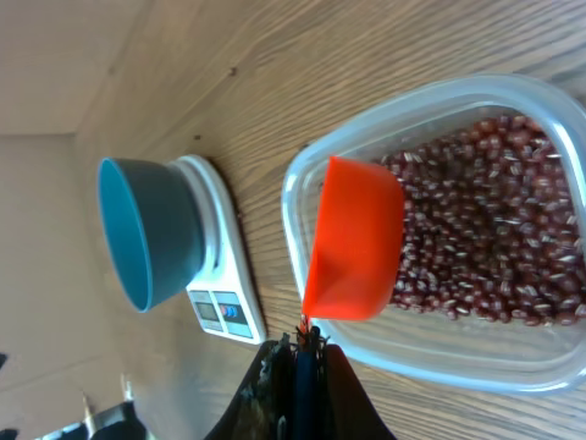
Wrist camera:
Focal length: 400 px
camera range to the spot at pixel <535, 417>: 21 cm
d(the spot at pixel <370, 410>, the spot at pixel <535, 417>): 20 cm
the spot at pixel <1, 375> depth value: 97 cm
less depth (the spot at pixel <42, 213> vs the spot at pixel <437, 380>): the spot at pixel <437, 380>
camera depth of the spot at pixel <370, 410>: 6 cm
